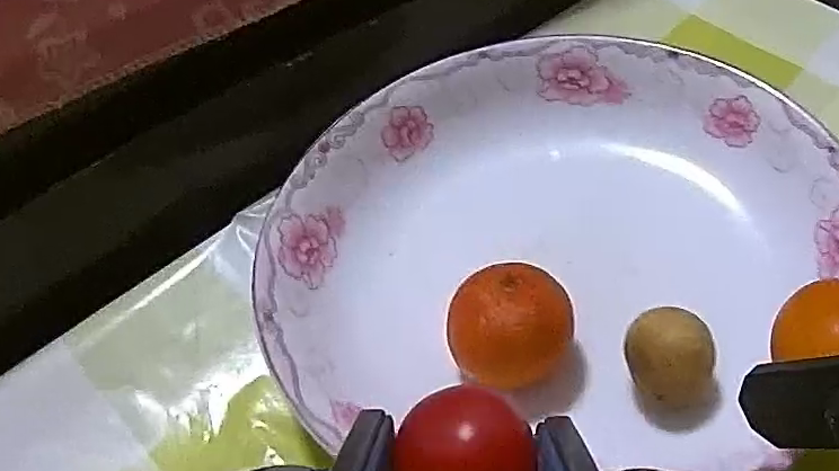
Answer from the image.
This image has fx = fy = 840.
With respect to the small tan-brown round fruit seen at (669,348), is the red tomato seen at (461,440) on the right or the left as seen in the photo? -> left
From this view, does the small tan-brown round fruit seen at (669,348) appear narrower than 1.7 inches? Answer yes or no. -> yes
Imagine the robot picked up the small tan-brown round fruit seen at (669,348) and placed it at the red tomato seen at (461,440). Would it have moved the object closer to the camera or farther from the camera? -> closer
